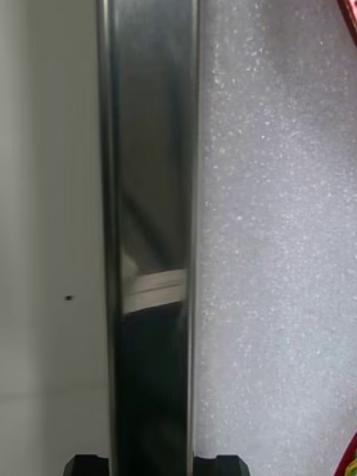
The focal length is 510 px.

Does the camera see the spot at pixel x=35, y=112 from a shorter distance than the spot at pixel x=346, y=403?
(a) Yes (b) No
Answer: a
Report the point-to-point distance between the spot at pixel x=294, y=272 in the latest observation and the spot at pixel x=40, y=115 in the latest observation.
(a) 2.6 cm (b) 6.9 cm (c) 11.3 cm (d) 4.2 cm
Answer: b
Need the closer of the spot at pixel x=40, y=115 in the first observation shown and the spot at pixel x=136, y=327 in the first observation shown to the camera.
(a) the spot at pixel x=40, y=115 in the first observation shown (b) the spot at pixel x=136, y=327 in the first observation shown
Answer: b
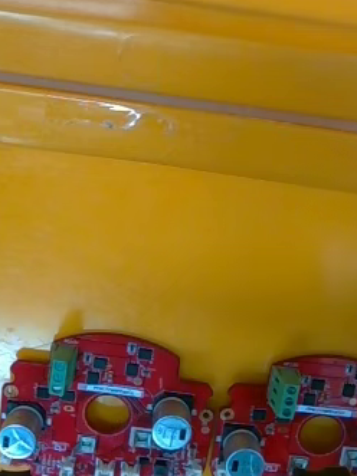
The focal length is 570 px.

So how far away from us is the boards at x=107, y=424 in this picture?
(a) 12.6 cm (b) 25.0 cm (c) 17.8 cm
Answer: b
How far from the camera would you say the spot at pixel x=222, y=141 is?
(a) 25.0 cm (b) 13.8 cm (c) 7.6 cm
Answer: b
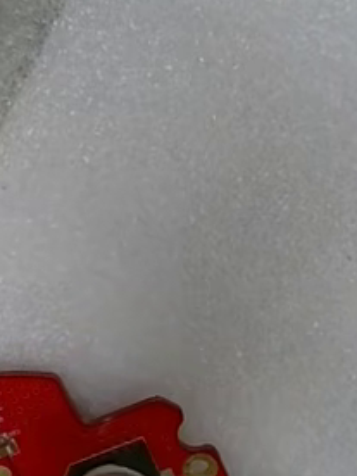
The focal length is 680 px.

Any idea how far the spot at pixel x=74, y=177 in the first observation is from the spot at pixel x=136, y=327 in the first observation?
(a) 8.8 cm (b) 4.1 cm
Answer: b
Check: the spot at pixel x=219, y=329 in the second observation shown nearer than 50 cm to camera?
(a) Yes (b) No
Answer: a
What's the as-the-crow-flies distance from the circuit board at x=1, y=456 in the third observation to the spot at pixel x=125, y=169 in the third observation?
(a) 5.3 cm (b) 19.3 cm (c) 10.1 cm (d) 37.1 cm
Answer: a
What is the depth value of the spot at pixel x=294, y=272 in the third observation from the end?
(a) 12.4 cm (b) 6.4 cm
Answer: a
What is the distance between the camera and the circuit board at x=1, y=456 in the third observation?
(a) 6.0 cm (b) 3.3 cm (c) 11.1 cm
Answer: c
